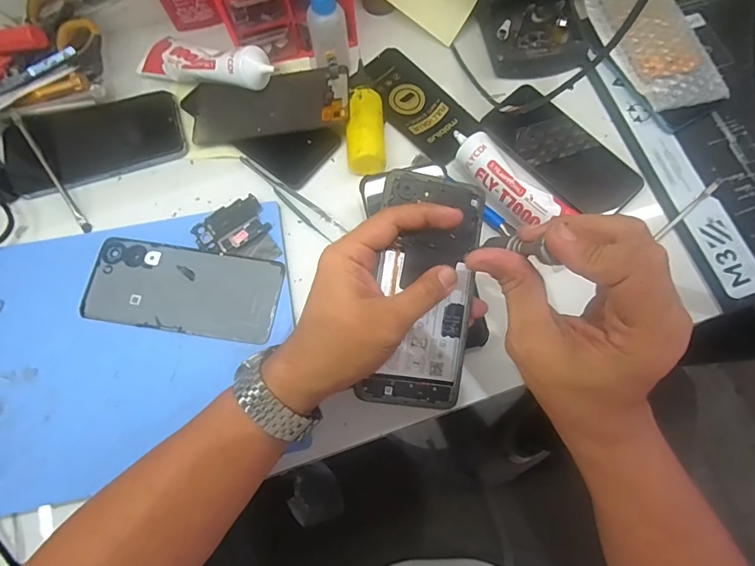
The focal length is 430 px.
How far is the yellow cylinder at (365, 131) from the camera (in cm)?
41.3
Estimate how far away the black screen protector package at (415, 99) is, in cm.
44.4
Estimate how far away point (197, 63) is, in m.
0.402
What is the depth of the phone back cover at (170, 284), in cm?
37.3
